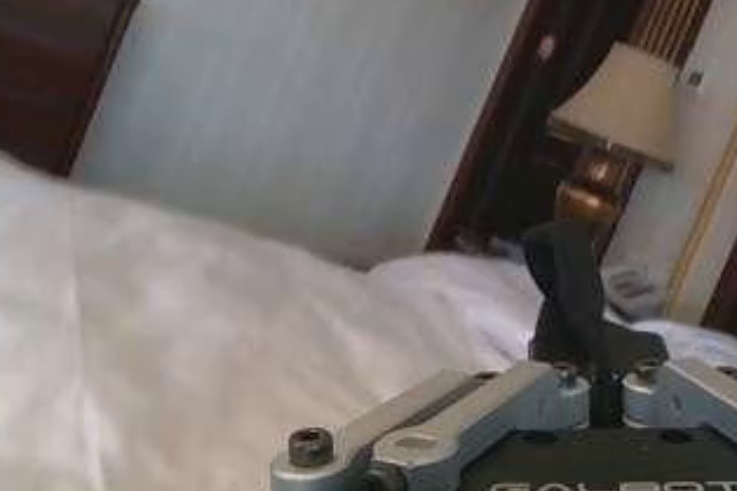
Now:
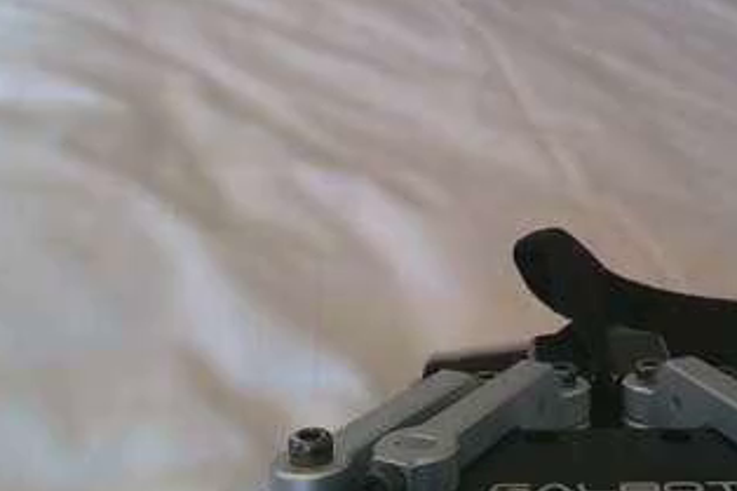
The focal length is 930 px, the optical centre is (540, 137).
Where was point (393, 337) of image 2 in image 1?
out of view
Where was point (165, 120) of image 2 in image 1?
out of view
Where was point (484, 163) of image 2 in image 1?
out of view
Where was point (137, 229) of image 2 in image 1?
out of view
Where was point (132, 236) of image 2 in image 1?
out of view
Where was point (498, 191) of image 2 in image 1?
out of view
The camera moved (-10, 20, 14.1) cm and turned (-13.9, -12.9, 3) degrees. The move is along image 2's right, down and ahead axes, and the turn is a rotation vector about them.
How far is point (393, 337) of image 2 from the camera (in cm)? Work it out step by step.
In image 1: out of view, so can't triangulate
Estimated depth ≈ 30.4 cm
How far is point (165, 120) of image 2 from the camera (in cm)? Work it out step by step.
In image 1: out of view, so can't triangulate
Estimated depth ≈ 39.2 cm
